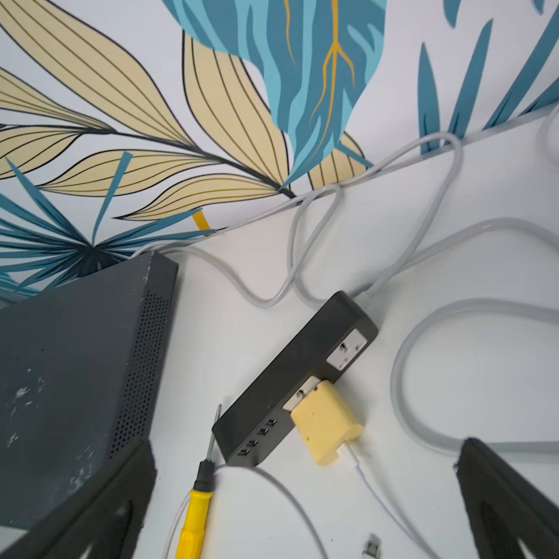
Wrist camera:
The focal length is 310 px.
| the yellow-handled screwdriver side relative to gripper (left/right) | Left. |
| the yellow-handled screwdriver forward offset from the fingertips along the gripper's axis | 10 centimetres. |
